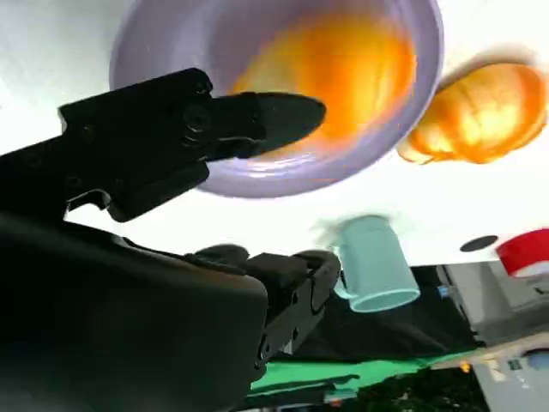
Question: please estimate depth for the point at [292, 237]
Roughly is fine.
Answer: roughly 420 mm

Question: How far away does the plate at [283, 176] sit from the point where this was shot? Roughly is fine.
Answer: roughly 289 mm

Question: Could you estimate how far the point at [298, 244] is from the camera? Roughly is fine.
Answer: roughly 440 mm

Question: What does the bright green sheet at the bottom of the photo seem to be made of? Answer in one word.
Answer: Fabric

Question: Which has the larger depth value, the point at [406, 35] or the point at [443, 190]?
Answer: the point at [443, 190]

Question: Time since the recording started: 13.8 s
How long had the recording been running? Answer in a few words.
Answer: 13.8 seconds

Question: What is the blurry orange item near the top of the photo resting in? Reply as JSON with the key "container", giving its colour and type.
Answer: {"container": "purple bowl"}

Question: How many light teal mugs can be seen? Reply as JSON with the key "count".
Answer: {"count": 1}

